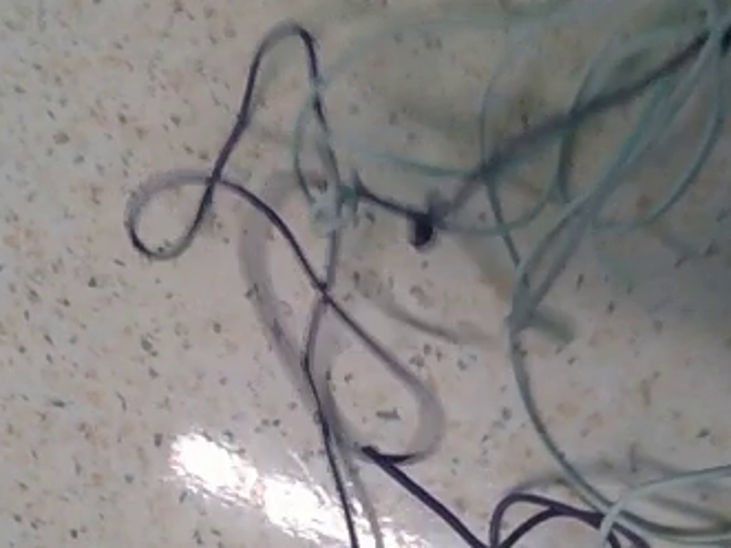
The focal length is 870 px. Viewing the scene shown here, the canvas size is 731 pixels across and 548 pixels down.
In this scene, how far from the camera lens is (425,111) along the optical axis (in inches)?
7.53

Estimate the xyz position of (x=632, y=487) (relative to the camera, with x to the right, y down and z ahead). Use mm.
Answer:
(55, 44, 175)

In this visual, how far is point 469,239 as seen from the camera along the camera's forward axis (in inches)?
7.41

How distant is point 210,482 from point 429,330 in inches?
2.76

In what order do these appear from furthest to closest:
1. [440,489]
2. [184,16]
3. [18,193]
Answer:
[18,193] → [184,16] → [440,489]

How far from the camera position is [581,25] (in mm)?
177

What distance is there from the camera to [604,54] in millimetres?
176

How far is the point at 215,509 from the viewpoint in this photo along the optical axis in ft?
0.707

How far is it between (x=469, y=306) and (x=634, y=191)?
0.138ft

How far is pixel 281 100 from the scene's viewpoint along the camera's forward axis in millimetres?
205

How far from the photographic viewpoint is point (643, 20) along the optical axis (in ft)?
0.566

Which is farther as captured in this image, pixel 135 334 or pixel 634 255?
pixel 135 334

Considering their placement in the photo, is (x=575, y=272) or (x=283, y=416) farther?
(x=283, y=416)

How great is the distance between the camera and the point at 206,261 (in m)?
0.215

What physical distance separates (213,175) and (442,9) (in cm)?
6.8

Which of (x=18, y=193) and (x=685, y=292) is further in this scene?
(x=18, y=193)

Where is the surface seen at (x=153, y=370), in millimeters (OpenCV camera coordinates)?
(-54, 25, 222)

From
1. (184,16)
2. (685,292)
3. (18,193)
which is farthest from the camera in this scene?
(18,193)

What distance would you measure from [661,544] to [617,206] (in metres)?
0.069

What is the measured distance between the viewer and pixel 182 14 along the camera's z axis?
0.215 meters

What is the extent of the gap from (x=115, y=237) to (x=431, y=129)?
89 mm

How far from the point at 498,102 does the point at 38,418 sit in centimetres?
15.0

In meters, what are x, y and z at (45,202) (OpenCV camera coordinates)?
(-0.086, -0.019, 0.234)
